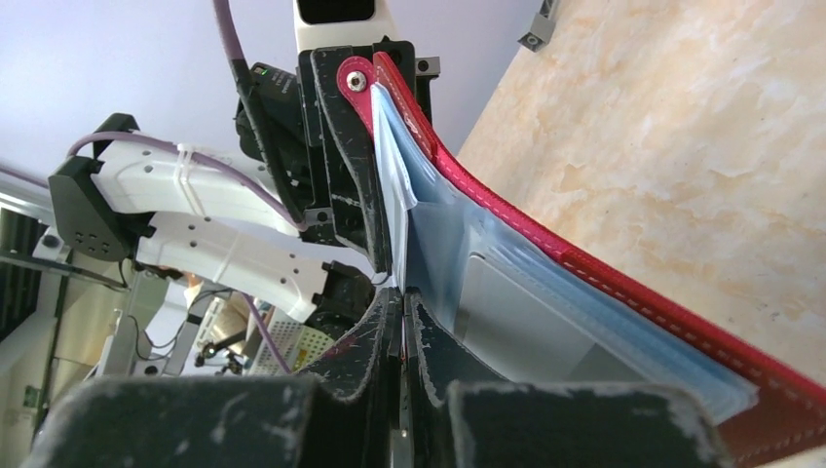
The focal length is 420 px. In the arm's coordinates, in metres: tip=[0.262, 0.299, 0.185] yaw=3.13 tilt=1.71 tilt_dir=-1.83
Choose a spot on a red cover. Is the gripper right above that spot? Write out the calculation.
Red cover: pixel (772, 431)
Spot straight below the gripper: (721, 431)
Offset right in the image ≈ 0.056 m
Offset up in the image ≈ -0.064 m
Image right, in the arm's axes = (cos(yaw), sin(yaw)) = (cos(3.13), sin(3.13)) = (-1.000, 0.012)
Image up, in the arm's axes = (-sin(yaw), cos(yaw)) = (-0.012, -1.000)
Move = offset right × image right + offset up × image up = 0.056 × (-1.000, 0.012) + (-0.064) × (-0.012, -1.000) = (-0.055, 0.065) m
Goal = tip + move = (0.262, 0.299) + (-0.055, 0.065) = (0.207, 0.364) m
Length of the move = √((-0.055)² + 0.065²) = 0.085 m
Lined up (within 0.02 m)? 0.085 ≥ 0.02, so no
